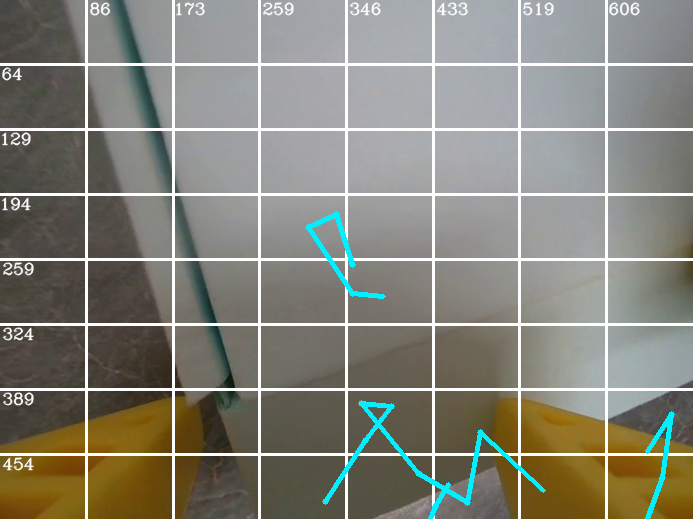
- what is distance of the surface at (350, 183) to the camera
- 3 inches
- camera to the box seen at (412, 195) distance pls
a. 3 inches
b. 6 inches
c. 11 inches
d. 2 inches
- a. 3 inches
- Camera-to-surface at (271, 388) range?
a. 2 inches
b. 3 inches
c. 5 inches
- b. 3 inches
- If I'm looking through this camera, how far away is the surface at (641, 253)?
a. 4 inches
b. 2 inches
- a. 4 inches
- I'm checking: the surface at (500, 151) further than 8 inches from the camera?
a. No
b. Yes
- a. No
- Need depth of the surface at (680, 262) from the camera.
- 4 inches
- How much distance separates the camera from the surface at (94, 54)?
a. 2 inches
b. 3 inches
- b. 3 inches
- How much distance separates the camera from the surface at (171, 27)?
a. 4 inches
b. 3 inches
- b. 3 inches
